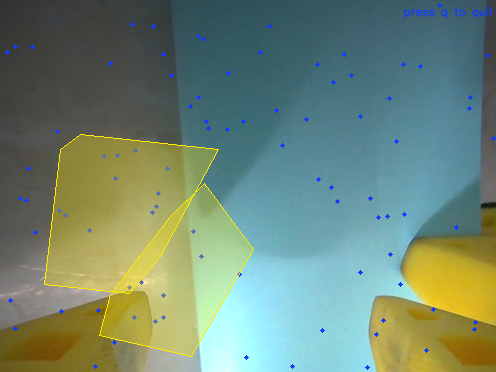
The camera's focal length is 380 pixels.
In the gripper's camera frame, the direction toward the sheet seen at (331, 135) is up.
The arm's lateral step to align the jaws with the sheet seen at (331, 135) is 2.4 centimetres to the right.
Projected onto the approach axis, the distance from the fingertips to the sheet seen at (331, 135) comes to 5.3 centimetres.
